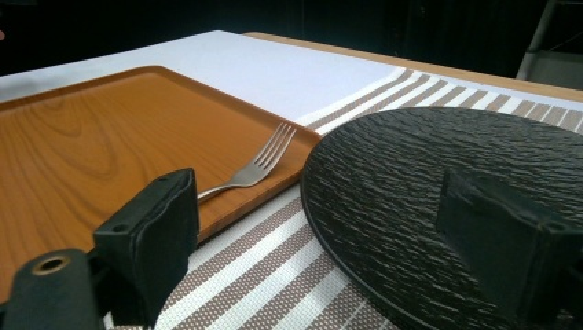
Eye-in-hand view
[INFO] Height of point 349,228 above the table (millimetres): 18
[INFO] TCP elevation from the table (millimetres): 72
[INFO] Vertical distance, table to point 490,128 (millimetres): 22
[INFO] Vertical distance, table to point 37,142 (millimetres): 0
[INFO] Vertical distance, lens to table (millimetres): 143
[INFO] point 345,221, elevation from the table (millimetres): 18
